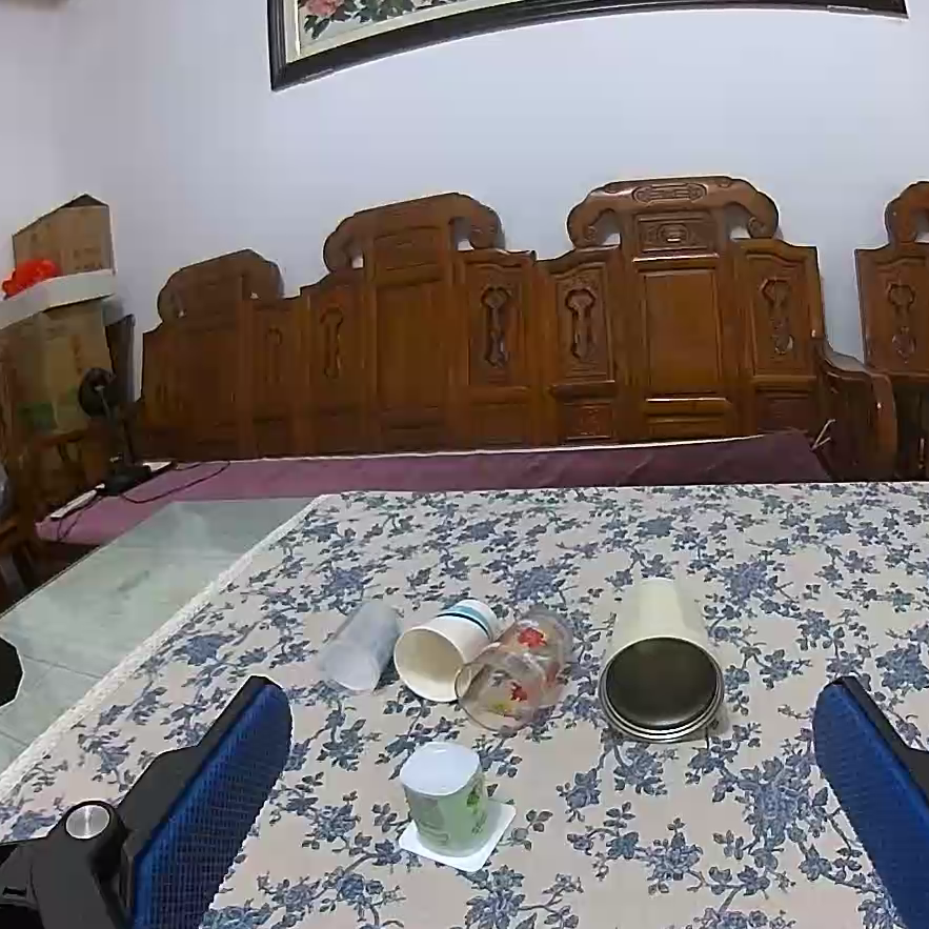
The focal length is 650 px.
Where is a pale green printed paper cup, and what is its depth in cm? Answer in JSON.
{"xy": [441, 781], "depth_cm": 36.0}
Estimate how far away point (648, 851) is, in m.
0.361
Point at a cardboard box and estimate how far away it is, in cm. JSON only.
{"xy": [73, 235], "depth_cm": 167.5}
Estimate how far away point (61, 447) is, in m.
1.591
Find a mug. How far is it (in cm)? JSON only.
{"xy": [429, 652], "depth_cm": 52.1}
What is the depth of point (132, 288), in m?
1.904
